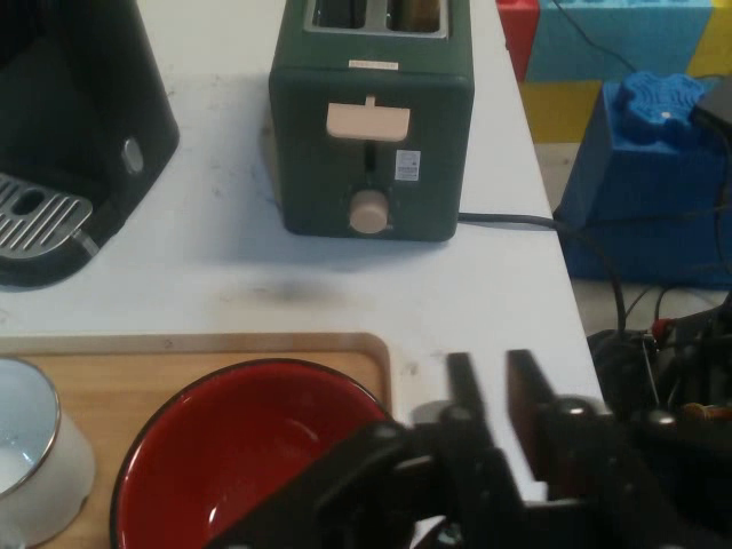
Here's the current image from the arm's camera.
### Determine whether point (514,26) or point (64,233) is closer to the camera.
Point (64,233).

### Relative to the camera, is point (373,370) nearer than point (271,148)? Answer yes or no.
Yes.

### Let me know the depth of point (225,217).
56 cm.

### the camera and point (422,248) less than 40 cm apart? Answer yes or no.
No.

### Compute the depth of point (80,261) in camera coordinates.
52 cm.

